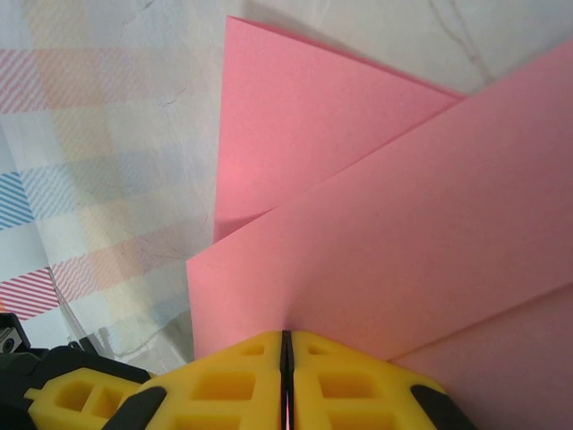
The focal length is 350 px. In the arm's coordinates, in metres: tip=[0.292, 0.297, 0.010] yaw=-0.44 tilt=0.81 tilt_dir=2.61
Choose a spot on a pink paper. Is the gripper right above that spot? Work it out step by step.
Pink paper: pixel (442, 232)
Where the gripper would land: (296, 343)
Error right in the picture ≈ 0.033 m
Error up in the picture ≈ 0.044 m
Picture right, in the arm's axes = (cos(yaw), sin(yaw)) = (cos(-0.44), sin(-0.44)) = (0.905, -0.426)
Picture up, in the arm's axes = (-sin(yaw), cos(yaw)) = (0.426, 0.905)
Move = error right × picture right + error up × picture up = 0.033 × (0.905, -0.426) + 0.044 × (0.426, 0.905) = (0.049, 0.026) m
Goal = tip + move = (0.292, 0.297) + (0.049, 0.026) = (0.341, 0.323) m
Length of the move = √(0.049² + 0.026²) = 0.055 m
Lined up (within 0.02 m)? 0.055 ≥ 0.02, so no
